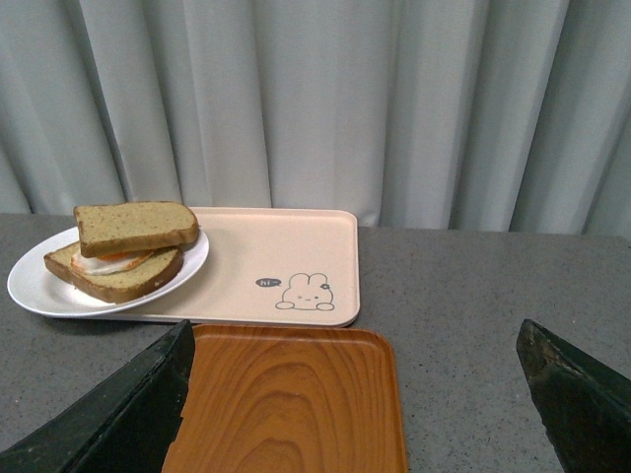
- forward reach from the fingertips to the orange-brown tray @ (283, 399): 0.160 m
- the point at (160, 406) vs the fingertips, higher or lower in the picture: lower
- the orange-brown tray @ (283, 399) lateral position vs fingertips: 0.038 m to the left
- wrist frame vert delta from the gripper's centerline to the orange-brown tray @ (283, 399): 0.233 m down
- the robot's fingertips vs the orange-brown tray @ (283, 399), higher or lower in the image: higher
